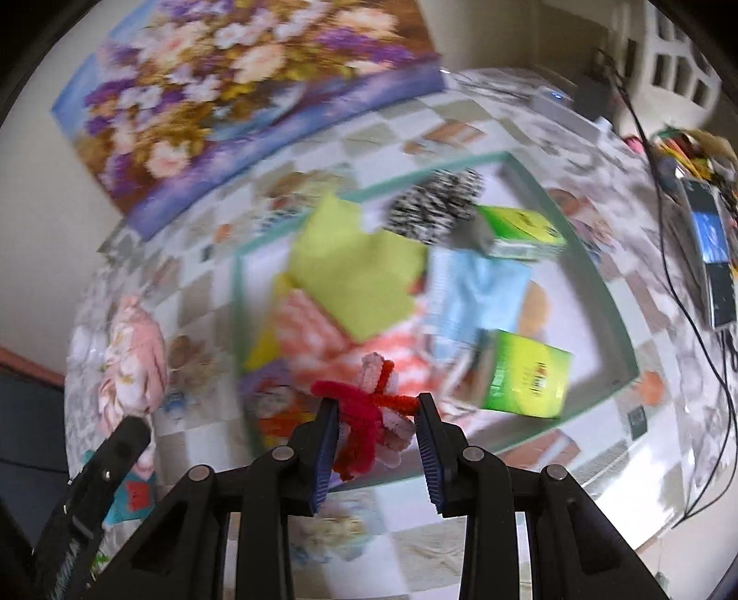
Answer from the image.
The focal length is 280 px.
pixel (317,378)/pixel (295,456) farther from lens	pixel (317,378)
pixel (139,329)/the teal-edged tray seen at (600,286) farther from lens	teal-edged tray seen at (600,286)
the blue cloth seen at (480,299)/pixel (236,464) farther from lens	pixel (236,464)
